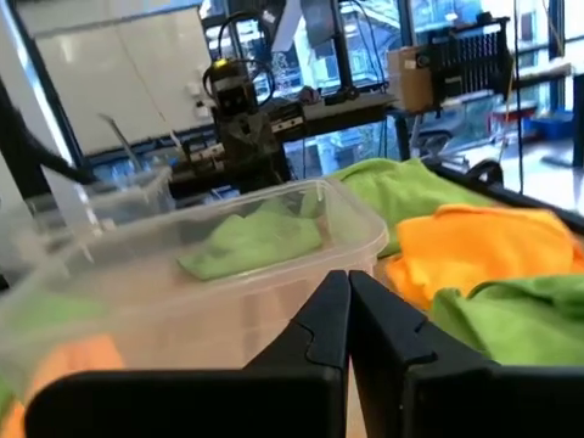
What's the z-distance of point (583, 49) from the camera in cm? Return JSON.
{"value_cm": 409.1}
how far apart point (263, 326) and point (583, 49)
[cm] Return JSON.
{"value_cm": 535.9}
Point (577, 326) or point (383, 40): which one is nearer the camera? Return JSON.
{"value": "point (577, 326)"}
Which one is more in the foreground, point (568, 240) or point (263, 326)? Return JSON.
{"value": "point (263, 326)"}
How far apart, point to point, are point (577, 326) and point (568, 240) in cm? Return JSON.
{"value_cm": 15.0}
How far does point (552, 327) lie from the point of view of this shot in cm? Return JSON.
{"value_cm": 26.2}
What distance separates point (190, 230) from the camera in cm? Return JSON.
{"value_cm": 38.7}
